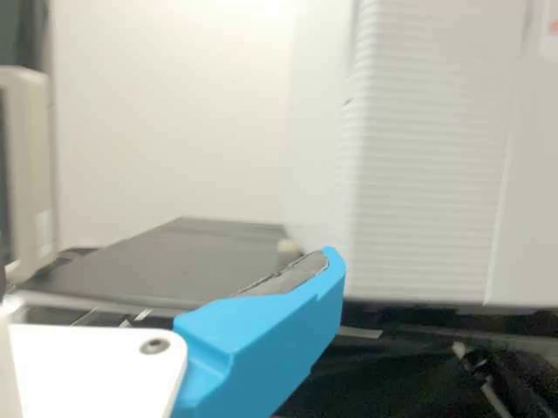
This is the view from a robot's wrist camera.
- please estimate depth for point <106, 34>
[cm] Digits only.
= 120.7
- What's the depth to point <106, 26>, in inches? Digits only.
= 47.4
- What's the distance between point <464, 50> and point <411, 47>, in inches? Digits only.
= 1.5
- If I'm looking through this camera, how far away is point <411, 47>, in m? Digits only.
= 0.289
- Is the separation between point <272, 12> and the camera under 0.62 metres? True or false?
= False
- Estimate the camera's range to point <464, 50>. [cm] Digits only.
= 28.9
